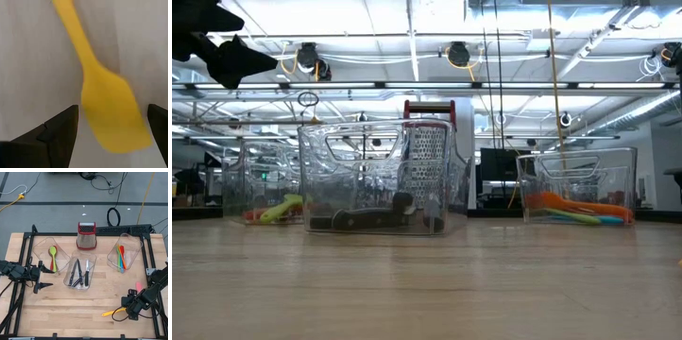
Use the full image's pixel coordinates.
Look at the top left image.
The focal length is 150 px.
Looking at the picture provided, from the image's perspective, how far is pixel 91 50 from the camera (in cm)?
10.5

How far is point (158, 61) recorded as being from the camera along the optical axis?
0.10 metres

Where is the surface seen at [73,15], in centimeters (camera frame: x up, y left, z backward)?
(4.7, 0.7, -10.4)

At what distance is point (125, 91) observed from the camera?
0.10 m

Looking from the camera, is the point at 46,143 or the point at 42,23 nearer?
the point at 46,143

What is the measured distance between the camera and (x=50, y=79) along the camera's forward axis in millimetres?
121

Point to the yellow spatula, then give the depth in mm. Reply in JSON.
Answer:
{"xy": [107, 109], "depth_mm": 112}

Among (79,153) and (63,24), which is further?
(79,153)

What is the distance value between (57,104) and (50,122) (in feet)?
0.16

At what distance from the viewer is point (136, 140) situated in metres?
0.11

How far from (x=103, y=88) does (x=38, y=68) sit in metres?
0.05

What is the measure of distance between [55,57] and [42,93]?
3.1 centimetres

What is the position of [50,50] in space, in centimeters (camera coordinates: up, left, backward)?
(2.5, 2.4, -11.6)

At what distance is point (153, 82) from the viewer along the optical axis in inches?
4.02

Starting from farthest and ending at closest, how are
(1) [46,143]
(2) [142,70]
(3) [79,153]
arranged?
(3) [79,153], (2) [142,70], (1) [46,143]

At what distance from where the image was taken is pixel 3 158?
1.49 inches

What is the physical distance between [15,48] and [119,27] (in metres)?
0.08

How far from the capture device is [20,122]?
137mm
